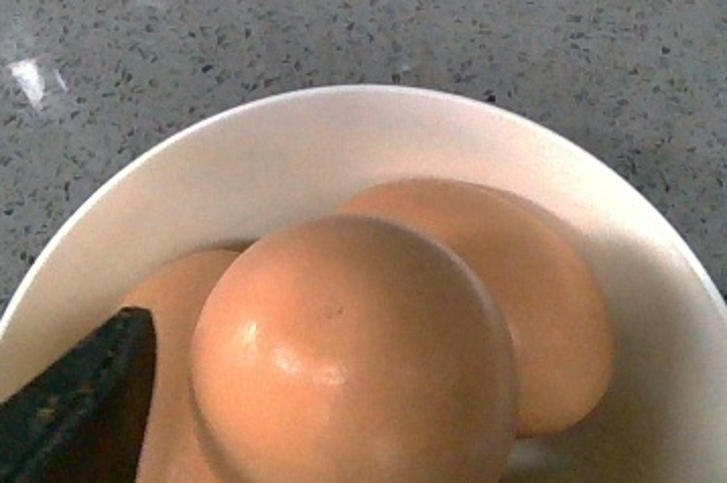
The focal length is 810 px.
Q1. Along the gripper's forward direction, how far do the fingertips have left to the round white bowl at 309,159?
A. 3 centimetres B. 5 centimetres
A1. B. 5 centimetres

Q2. Give the lateral move that would center the gripper on the round white bowl at 309,159. I need it in cm. Roughly is fine.
A2. 2 centimetres left

